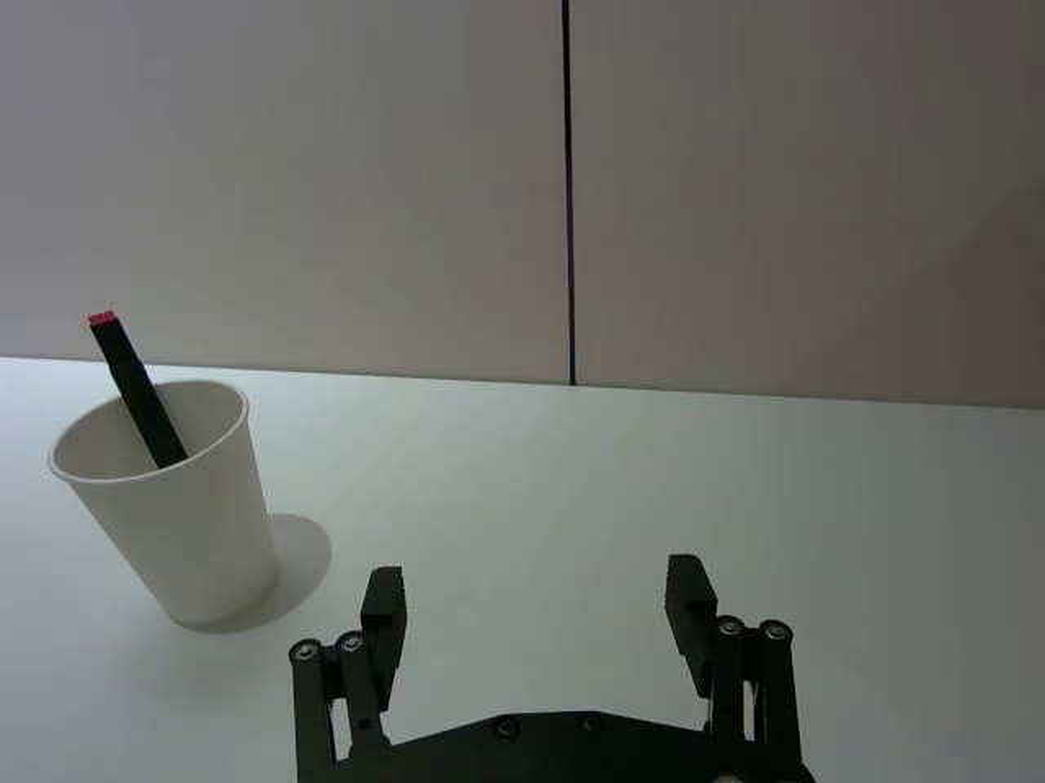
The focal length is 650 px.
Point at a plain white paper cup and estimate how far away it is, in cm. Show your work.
Location: (186, 522)
Opposite edges: (118, 549), (250, 442)
Span in pixels = √((250 - 118)² + (549 - 442)²) = 170 px
Real span ≈ 7.9 cm
Depth = focal length × real span / span in pixels = 650 × 7.9 / 170 = 30.2 cm
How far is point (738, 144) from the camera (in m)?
0.408
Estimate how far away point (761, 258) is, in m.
0.447
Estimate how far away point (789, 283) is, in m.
0.452
